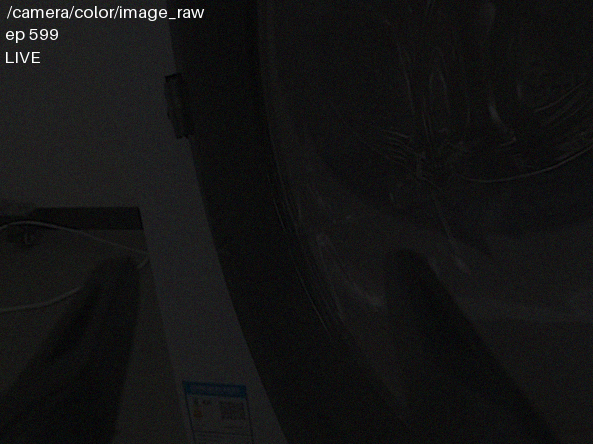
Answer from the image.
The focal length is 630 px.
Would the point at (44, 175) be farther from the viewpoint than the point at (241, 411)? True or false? true
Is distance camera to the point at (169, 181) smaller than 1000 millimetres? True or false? true
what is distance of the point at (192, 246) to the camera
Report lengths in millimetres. The depth is 553 millimetres.
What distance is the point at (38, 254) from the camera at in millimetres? The camera is 1216 millimetres from the point at (38, 254).
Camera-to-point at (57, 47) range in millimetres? Somewhere near 1106 millimetres.
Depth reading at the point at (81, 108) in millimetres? 1159 millimetres.
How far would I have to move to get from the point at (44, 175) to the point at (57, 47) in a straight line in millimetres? Approximately 268 millimetres.
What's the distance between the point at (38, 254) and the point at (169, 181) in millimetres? It's about 807 millimetres.
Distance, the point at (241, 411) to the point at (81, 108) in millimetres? Roughly 738 millimetres.
